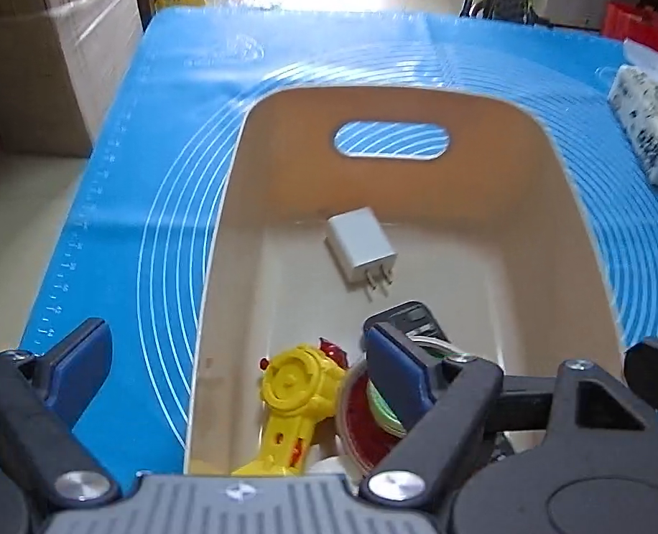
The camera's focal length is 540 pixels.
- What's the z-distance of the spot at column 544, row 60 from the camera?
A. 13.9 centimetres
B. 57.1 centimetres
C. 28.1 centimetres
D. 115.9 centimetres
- B. 57.1 centimetres
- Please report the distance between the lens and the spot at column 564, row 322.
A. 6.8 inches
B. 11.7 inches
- B. 11.7 inches
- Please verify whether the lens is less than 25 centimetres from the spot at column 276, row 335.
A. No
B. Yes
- A. No
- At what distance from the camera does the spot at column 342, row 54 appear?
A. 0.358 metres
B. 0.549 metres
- B. 0.549 metres
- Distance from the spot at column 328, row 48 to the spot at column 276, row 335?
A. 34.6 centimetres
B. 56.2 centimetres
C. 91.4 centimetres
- A. 34.6 centimetres
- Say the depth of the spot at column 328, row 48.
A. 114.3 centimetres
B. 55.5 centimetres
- B. 55.5 centimetres
